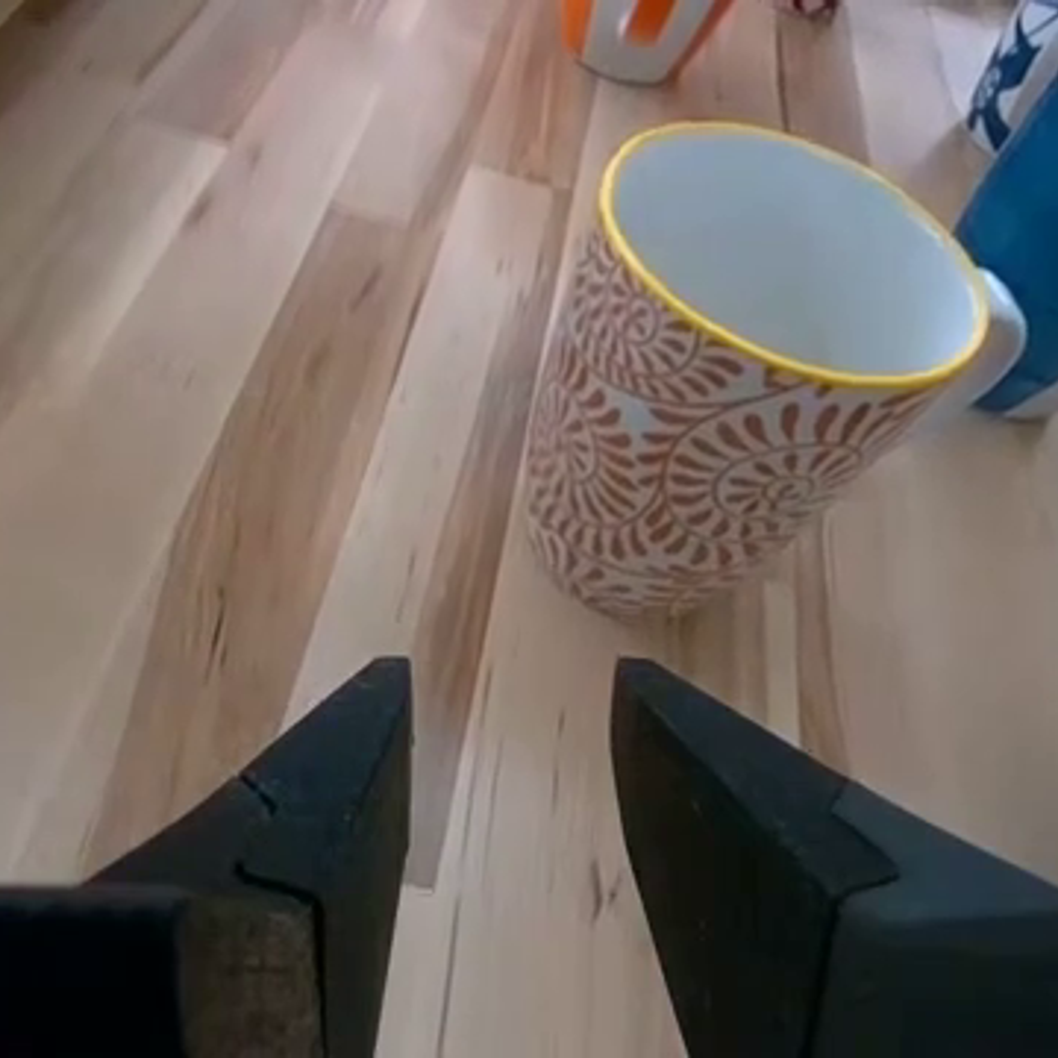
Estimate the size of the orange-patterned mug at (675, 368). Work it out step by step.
Actual size ≈ 11.2 cm
Edges: (527, 484), (902, 191)
Size in pixels = √((902 - 527)² + (484 - 191)²) = 476 px
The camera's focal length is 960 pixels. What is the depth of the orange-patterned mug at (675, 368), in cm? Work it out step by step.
Distance from the camera = focal length · actual size / size in pixels = 960 · 11.2 / 476 = 22.6 cm
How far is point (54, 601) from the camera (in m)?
0.238
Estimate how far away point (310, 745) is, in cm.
8.1
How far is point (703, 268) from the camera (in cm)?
24.3
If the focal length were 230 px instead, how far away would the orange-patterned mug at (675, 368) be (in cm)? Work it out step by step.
Distance from the camera = focal length · actual size / size in pixels = 230 · 11.2 / 476 = 5.4 cm
